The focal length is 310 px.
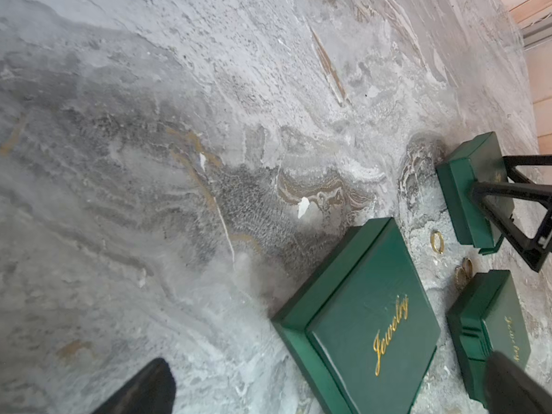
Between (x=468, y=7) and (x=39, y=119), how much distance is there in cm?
48.6

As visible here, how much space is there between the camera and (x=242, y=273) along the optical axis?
0.517 ft

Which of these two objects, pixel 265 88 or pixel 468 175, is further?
pixel 468 175

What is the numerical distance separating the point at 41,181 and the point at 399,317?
0.168 m

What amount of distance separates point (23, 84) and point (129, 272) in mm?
70

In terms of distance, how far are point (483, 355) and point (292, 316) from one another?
0.193 metres

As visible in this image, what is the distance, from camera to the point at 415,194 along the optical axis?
0.253 metres

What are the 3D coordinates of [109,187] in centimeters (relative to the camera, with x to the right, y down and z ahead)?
(-6.1, -0.7, 13.1)

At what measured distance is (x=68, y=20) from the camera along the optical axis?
128mm

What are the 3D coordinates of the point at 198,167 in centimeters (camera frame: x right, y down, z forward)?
(-3.4, -1.7, 15.0)

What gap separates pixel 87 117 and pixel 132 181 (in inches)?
1.04

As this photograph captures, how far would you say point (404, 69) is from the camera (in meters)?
0.264

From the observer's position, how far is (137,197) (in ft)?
0.445

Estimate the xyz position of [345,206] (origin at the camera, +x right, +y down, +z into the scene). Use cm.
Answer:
(4.6, 0.0, 20.2)

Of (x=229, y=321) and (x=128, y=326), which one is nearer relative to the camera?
(x=128, y=326)

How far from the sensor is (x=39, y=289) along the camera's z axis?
0.385 ft

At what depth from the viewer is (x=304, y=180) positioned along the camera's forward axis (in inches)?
7.27

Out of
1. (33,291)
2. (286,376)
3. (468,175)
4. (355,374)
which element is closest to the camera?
(33,291)

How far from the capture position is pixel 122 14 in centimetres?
13.9

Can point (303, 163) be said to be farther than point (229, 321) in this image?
Yes

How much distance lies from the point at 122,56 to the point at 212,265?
0.089 metres

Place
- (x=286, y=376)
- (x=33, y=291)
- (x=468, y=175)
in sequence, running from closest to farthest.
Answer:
(x=33, y=291), (x=286, y=376), (x=468, y=175)

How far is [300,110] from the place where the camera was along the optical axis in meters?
0.188
